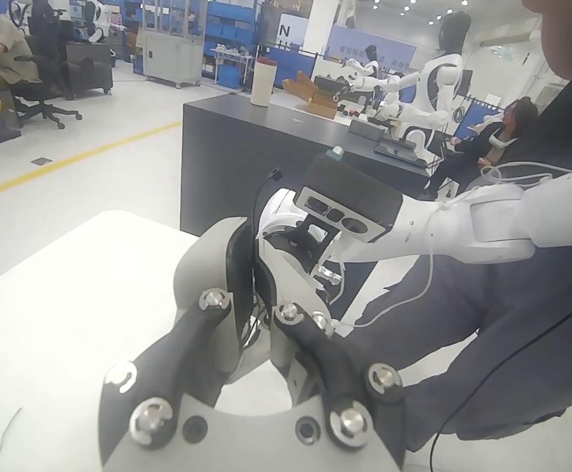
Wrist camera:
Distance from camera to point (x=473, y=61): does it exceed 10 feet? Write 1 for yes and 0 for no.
1

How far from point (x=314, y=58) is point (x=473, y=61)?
About 11.9 feet apart.

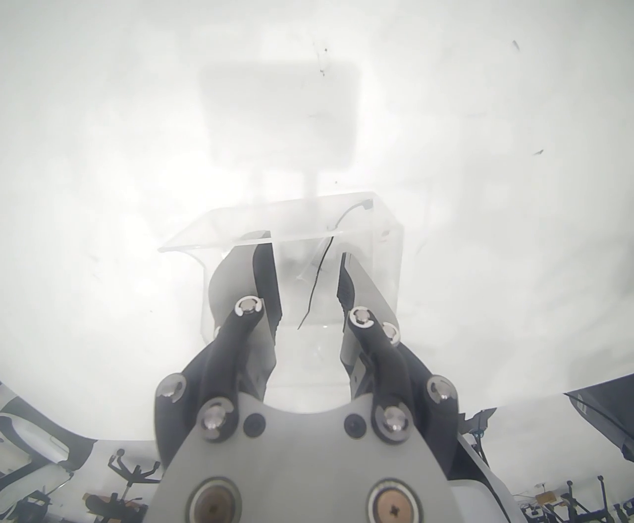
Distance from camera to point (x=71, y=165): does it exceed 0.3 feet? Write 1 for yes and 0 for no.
1

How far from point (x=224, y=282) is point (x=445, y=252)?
About 0.4 feet apart.

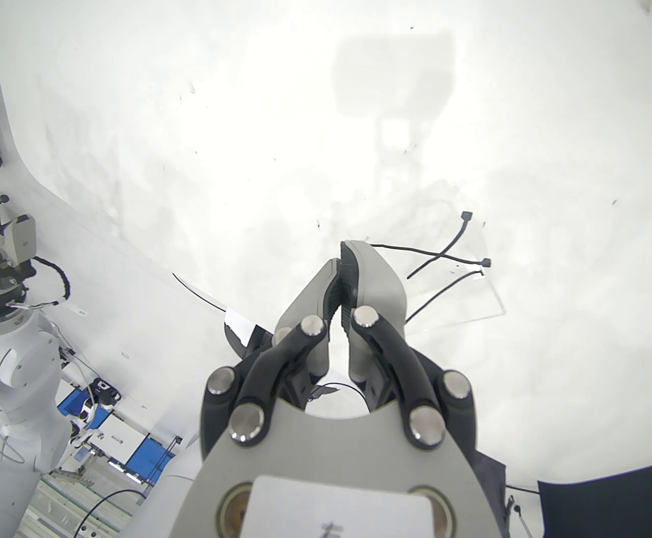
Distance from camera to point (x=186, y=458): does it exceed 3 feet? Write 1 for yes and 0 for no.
0

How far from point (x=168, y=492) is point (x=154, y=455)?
About 20.4 feet apart.

